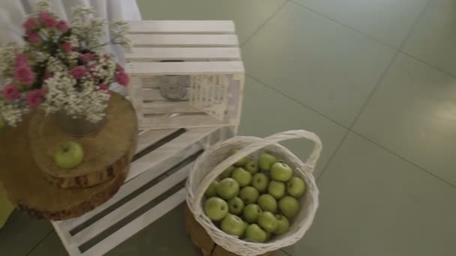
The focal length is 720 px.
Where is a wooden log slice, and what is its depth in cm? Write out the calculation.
Pixel: (94, 147)
Edges: (33, 159), (136, 135)
Size in the image = √((136 - 33)² + (159 - 135)²) = 106 px
Physical size ≈ 27.9 cm
Distance from the camera = focal length × physical size / size in the image = 720 × 27.9 / 106 = 189.5 cm
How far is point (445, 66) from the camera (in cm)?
292.2
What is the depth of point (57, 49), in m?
1.760
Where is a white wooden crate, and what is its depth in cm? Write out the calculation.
Pixel: (186, 72)
Edges: (127, 54), (241, 94)
Size in the image = √((241 - 127)² + (94 - 54)²) = 121 px
Physical size ≈ 34.9 cm
Distance from the camera = focal length × physical size / size in the image = 720 × 34.9 / 121 = 207.7 cm
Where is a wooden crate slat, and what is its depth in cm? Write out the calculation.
Pixel: (136, 183)
Edges: (65, 228), (200, 146)
Size in the image = √((200 - 65)² + (228 - 146)²) = 158 px
Physical size ≈ 52.5 cm
Distance from the camera = focal length × physical size / size in the image = 720 × 52.5 / 158 = 239.2 cm
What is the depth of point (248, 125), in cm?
264.9
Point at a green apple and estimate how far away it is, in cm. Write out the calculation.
Pixel: (69, 154)
Edges: (54, 160), (82, 149)
Size in the image = √((82 - 54)² + (160 - 149)²) = 30 px
Physical size ≈ 7.6 cm
Distance from the camera = focal length × physical size / size in the image = 720 × 7.6 / 30 = 182.4 cm
